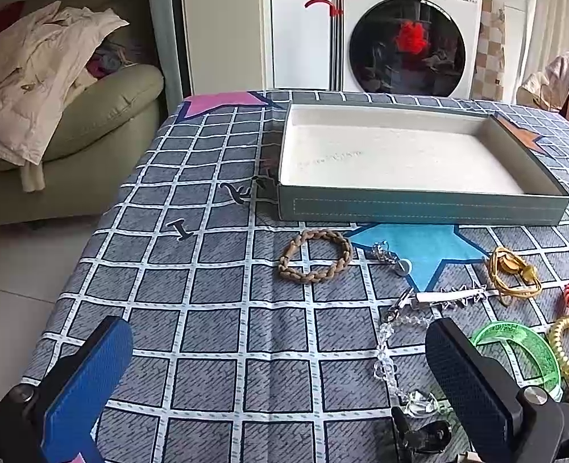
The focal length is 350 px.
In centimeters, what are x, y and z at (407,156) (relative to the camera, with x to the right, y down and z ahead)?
(14.3, -8.6, 38.1)

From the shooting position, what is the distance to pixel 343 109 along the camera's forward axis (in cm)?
43.7

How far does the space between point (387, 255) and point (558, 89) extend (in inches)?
45.09

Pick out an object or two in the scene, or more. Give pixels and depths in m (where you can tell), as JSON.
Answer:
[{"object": "green bangle", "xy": [521, 356]}, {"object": "crystal chain", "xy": [387, 359]}, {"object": "gold cord bracelet", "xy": [514, 279]}, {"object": "black clip", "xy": [419, 441], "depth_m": 0.149}, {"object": "braided bracelet", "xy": [315, 263]}]

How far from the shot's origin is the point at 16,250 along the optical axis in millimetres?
1036

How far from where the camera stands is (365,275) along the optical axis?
24.9 centimetres

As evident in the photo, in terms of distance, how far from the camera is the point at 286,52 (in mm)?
1313

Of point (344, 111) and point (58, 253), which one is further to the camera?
point (58, 253)

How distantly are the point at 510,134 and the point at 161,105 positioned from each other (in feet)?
3.793

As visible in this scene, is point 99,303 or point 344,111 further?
point 344,111

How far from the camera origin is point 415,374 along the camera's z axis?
0.606 ft

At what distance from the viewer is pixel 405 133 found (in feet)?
1.412

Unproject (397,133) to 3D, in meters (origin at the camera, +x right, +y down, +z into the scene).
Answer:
(0.148, -0.126, 0.431)

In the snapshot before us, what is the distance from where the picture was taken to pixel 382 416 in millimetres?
167

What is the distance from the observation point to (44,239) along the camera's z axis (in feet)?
3.550

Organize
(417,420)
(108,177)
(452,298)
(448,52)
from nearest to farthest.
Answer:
(417,420) → (452,298) → (108,177) → (448,52)

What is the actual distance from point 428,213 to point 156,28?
113.7cm

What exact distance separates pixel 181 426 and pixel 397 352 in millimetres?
133
